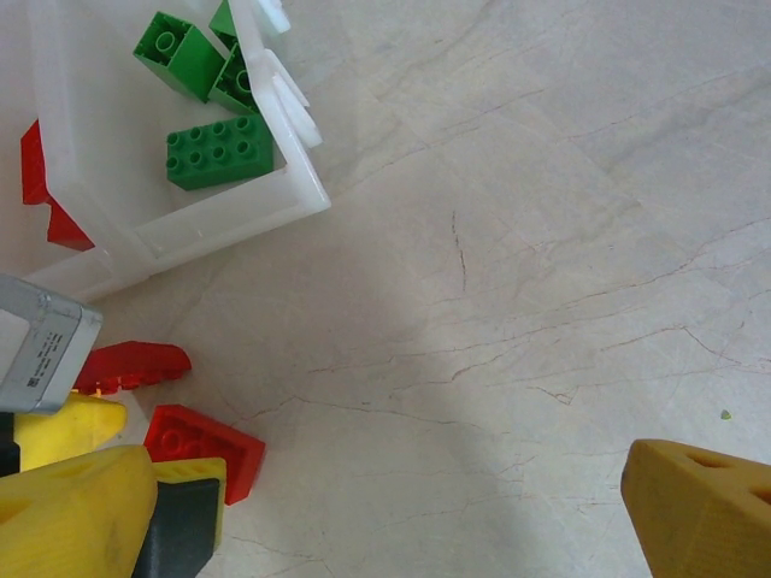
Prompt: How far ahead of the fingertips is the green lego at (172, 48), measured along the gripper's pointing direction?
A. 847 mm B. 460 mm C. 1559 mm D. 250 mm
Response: D

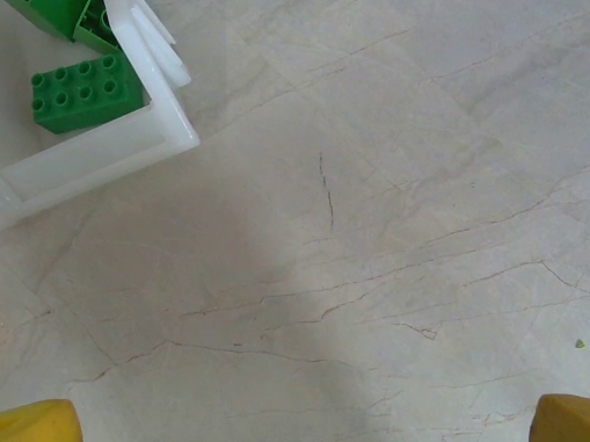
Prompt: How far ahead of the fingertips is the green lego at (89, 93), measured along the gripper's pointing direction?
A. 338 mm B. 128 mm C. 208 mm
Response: C

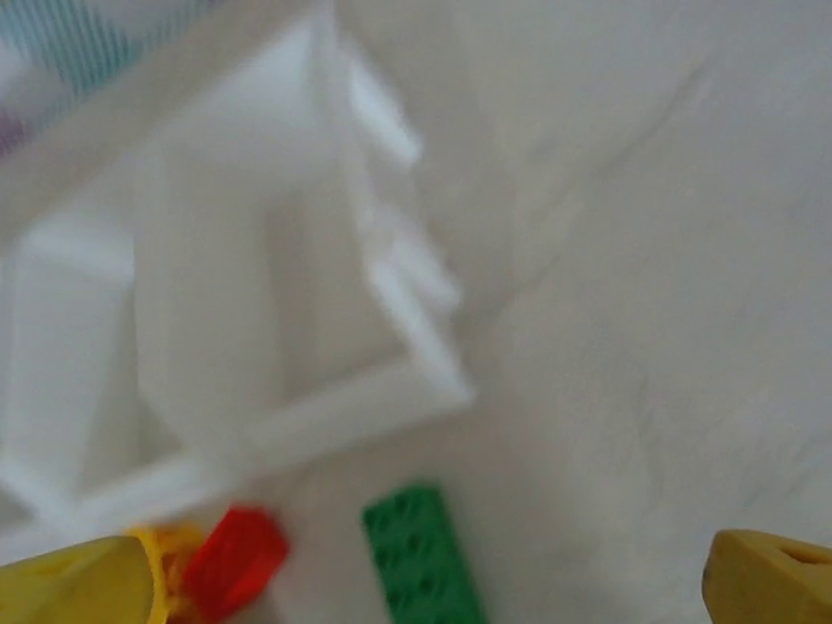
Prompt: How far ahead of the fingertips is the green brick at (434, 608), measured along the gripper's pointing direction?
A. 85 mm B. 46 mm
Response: A

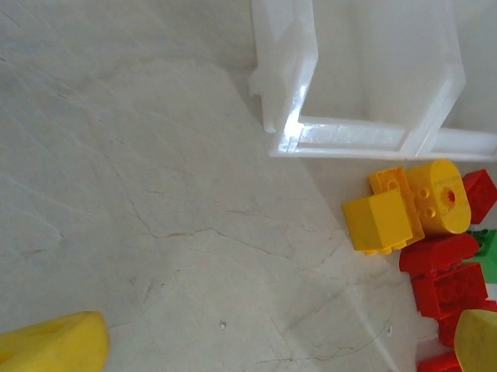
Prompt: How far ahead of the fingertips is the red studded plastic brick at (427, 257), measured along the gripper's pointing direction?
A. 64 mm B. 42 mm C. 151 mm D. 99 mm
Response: C

